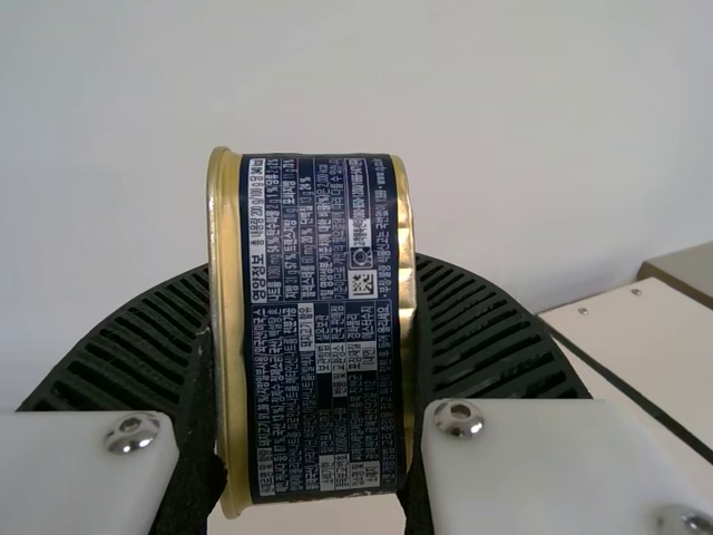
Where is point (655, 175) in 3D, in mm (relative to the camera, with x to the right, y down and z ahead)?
(441, -126, 635)

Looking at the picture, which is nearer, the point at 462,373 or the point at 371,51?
the point at 462,373

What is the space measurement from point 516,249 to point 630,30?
0.277 m

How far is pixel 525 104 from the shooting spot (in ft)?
1.515

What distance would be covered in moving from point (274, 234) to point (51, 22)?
27.6cm

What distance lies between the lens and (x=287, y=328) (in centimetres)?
9.9

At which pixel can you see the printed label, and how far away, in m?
[324, 390], 0.100 m

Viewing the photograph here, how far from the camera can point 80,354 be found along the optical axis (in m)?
0.087

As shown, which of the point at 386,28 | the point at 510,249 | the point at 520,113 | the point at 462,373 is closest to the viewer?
the point at 462,373

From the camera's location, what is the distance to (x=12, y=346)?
1.166 feet

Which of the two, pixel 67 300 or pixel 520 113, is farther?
pixel 520 113

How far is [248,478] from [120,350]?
41 mm

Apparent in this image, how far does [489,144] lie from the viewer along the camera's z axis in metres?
0.471

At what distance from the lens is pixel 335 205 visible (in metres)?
0.101

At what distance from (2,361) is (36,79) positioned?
9.05 inches

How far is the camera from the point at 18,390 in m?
0.368

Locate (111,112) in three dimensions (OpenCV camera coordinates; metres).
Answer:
(-0.175, -0.106, 0.307)

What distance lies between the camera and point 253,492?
0.099 meters
